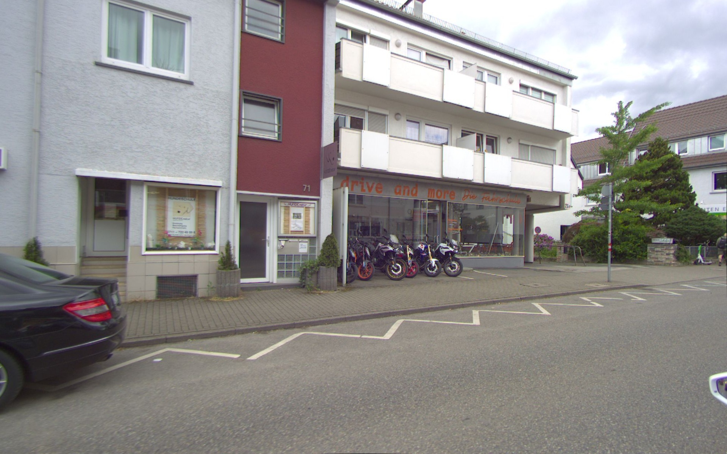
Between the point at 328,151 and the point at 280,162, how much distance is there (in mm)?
1330

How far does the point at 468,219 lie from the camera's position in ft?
66.7

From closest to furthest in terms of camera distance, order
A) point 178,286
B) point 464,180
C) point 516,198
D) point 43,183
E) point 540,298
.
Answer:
1. point 43,183
2. point 178,286
3. point 540,298
4. point 464,180
5. point 516,198

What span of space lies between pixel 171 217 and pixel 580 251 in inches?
899

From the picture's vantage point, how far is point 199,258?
816 cm

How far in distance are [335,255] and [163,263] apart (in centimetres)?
381

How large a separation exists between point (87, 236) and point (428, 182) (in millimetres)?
10941

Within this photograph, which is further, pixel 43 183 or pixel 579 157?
pixel 579 157

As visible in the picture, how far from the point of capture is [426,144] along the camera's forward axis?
1339 cm

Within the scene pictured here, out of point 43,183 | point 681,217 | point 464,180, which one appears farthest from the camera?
point 681,217

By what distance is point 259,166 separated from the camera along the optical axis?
29.3ft

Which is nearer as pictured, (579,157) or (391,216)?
(391,216)

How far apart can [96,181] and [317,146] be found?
21.9 ft

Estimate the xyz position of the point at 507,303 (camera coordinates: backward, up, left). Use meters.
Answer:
(-8.38, -1.59, -3.17)

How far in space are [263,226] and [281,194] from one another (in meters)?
0.90

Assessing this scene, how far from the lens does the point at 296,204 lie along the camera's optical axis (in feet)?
31.4

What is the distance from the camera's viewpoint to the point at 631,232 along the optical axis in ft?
68.5

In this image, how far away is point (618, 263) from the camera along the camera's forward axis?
17.5 metres

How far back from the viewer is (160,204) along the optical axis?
26.6 ft

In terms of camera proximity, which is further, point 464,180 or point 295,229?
point 464,180

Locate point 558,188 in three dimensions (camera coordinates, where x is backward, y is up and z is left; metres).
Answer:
(-18.20, 1.94, -9.40)

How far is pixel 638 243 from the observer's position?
67.1 ft

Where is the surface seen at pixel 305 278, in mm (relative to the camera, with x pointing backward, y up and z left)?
(-9174, -1161, 1489)
